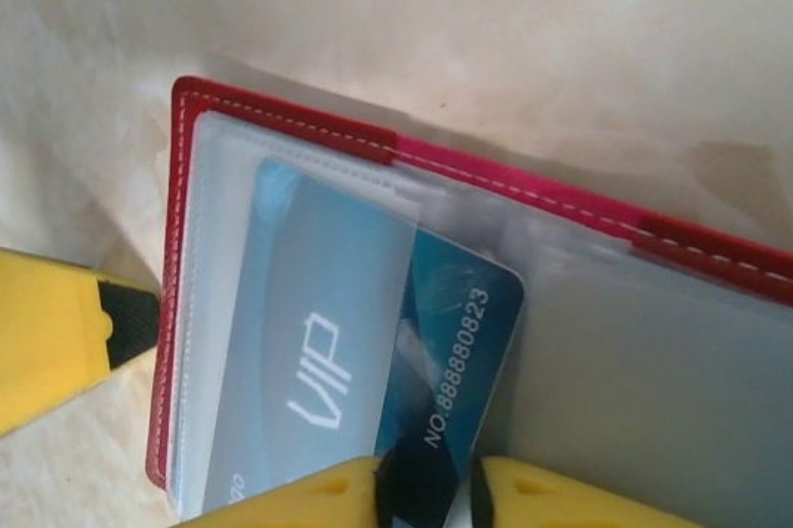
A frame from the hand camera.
Where would you grab the red card holder seen at <784, 274>, its right or left side, to pull it in toward the middle of the image?
Answer: left
Of the two upright gridlines in a rule-of-thirds overlay, which one, left or right, is more distant from the red card holder seen at <784, 274>?
Answer: left
